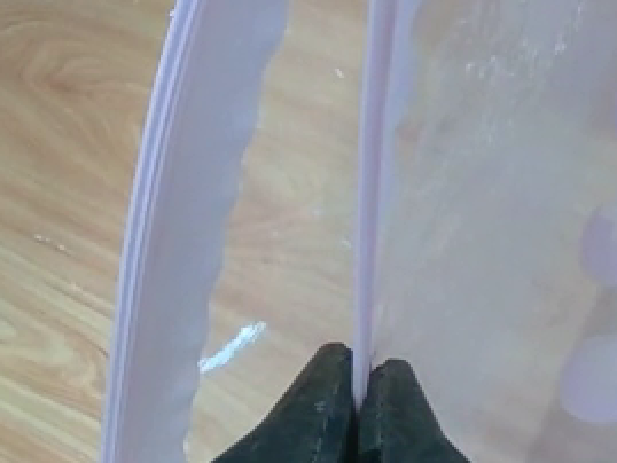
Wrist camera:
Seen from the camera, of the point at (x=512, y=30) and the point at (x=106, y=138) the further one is the point at (x=106, y=138).
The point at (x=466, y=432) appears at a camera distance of 11.8 in.
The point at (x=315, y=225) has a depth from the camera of 12.7 in.
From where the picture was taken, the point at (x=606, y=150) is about 11.3 in away.
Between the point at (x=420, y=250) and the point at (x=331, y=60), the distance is 2.7 in.
